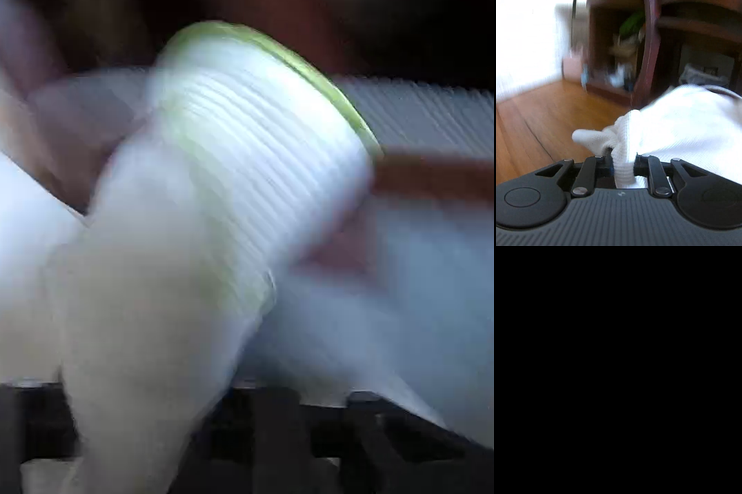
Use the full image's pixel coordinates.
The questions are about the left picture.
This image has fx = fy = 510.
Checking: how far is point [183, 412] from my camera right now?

The depth is 9.4 cm.

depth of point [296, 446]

Around 7.5 cm.

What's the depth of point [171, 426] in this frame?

That's 9.4 cm.

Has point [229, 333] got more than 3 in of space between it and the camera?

yes

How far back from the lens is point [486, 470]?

Somewhere near 6.5 cm.

